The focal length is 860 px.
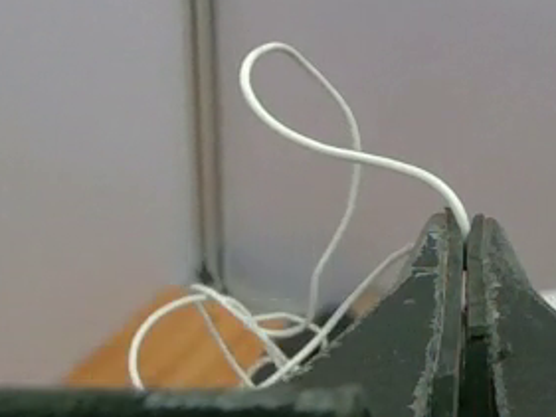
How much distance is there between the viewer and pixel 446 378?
8.2 centimetres

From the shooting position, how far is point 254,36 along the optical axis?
39.31 inches

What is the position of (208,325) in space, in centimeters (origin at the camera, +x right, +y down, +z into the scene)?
(-7.2, 12.9, 101.8)

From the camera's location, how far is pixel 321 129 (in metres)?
1.015

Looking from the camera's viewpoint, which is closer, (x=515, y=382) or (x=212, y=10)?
(x=515, y=382)

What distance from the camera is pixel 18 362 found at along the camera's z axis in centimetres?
94.0

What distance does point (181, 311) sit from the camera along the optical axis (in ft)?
3.598

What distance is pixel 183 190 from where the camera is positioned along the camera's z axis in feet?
3.656

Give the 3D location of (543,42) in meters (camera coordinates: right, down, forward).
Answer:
(0.265, -0.167, 0.824)

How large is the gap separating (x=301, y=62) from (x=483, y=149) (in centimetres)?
22.6

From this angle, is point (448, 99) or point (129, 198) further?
point (129, 198)

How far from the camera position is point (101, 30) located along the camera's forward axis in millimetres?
899

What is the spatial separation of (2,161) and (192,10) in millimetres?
285

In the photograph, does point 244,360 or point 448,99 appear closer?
point 448,99

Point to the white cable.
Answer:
(400,168)

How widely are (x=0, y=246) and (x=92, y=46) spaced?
0.681ft

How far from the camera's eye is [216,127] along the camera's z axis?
108.8 cm

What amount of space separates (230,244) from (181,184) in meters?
0.119
